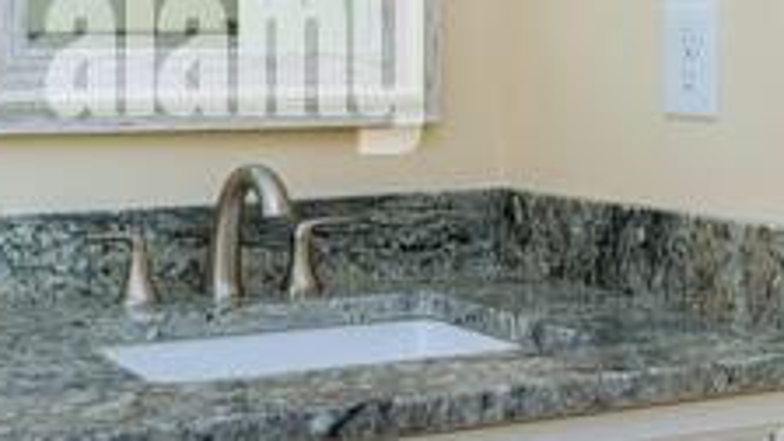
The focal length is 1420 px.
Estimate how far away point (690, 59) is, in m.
1.423
